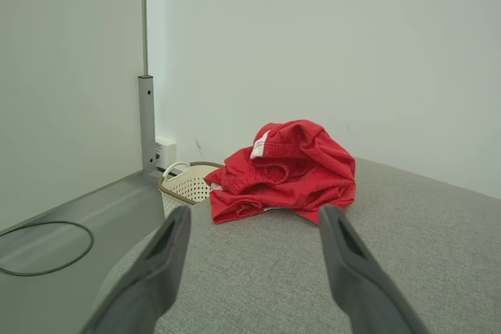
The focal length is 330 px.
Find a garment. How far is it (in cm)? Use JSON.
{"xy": [286, 170], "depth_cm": 37.9}
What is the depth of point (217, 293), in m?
0.288
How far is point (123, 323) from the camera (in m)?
0.067
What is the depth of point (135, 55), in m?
0.870
